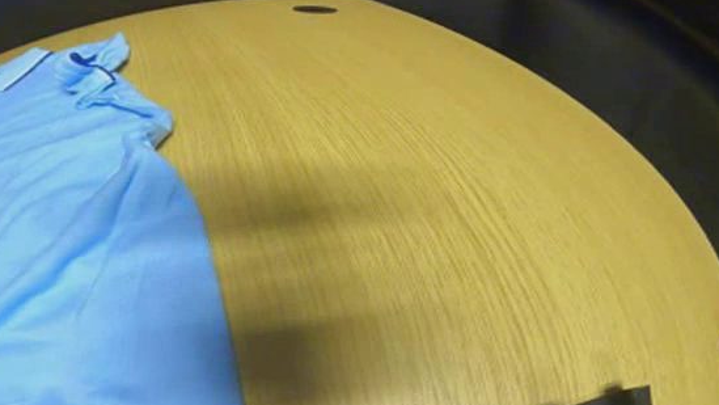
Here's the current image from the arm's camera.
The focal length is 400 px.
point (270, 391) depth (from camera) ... 14.3 centimetres
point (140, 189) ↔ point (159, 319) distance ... 8.7 centimetres
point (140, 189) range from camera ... 19.3 centimetres
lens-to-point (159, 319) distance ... 14.9 centimetres
